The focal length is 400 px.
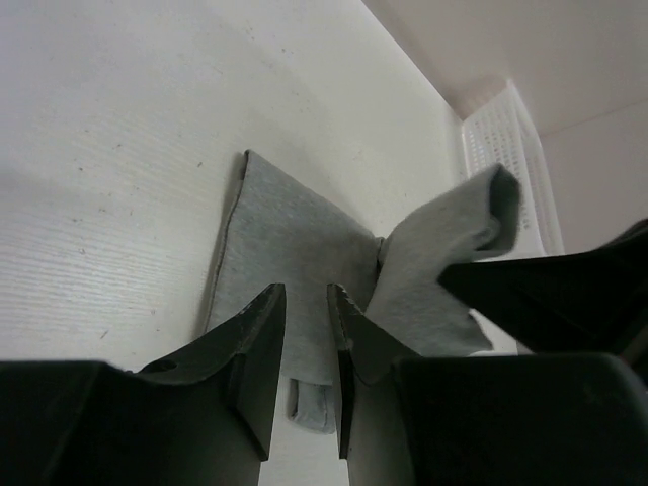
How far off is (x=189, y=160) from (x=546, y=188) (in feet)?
2.639

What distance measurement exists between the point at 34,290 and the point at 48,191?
0.050 metres

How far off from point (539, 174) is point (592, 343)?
2.506ft

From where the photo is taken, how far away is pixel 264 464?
10.35 inches

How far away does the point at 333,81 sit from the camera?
43.7cm

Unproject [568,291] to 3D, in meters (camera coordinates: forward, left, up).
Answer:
(0.207, -0.133, -0.022)

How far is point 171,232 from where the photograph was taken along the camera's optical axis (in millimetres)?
247

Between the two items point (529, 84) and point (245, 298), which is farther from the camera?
point (529, 84)

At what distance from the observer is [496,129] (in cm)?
70.4

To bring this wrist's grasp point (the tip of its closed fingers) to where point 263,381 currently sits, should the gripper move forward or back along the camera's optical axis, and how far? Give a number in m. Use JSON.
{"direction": "back", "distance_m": 0.039}

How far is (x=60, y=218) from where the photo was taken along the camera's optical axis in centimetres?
20.0

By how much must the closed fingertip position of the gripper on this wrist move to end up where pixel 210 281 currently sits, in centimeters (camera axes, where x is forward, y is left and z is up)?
(11.0, 6.5, -0.5)

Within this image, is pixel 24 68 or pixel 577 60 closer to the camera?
pixel 24 68

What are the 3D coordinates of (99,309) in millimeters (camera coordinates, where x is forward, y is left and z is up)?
(205, 114, -32)

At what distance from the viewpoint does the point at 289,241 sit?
0.317 m

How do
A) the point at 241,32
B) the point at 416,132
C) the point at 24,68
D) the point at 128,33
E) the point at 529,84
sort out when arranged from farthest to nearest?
the point at 529,84, the point at 416,132, the point at 241,32, the point at 128,33, the point at 24,68

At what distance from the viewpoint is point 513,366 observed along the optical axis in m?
0.034

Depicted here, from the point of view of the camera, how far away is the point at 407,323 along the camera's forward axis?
0.881 feet

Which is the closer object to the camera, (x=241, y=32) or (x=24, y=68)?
(x=24, y=68)

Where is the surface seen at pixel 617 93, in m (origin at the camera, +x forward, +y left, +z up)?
(0.739, -0.569, 0.293)

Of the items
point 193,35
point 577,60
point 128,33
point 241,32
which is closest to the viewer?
point 128,33

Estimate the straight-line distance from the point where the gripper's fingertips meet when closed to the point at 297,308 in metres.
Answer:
0.156

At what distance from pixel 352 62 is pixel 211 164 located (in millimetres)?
288

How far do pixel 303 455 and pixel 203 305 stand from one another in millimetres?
137

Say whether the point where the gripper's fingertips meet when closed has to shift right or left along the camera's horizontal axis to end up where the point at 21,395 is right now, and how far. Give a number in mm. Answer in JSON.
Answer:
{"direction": "left", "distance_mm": 20}

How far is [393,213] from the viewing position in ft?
1.566

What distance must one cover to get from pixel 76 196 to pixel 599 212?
886 mm
